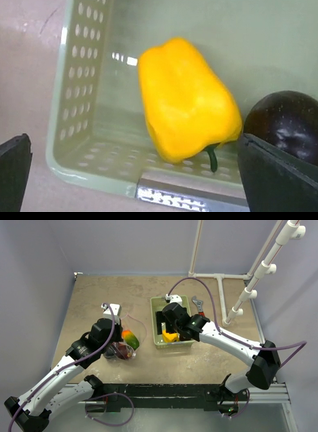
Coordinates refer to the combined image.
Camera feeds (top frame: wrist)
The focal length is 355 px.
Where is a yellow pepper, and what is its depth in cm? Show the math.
Pixel: (185, 98)
Opposite edges: (158, 45), (216, 169)
Apparent size = sqrt((216 - 158)^2 + (169 - 45)^2) = 137 px
Physical size ≈ 10.0 cm
Distance from the camera = focal length * physical size / apparent size = 355 * 10.0 / 137 = 25.9 cm
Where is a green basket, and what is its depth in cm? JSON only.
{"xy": [86, 47], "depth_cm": 26.5}
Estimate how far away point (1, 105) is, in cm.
32.9
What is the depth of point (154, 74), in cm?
24.6
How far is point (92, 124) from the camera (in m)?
0.311
